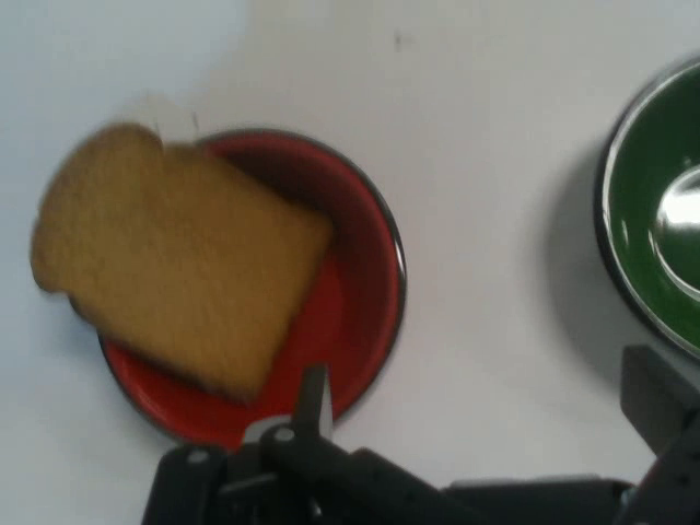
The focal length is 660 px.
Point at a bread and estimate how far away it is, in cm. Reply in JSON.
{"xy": [183, 257], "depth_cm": 30.9}
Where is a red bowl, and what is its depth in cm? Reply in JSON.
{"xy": [346, 325], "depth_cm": 34.5}
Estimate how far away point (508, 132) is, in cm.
36.7
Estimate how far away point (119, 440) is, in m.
0.36
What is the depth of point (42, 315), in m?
0.38
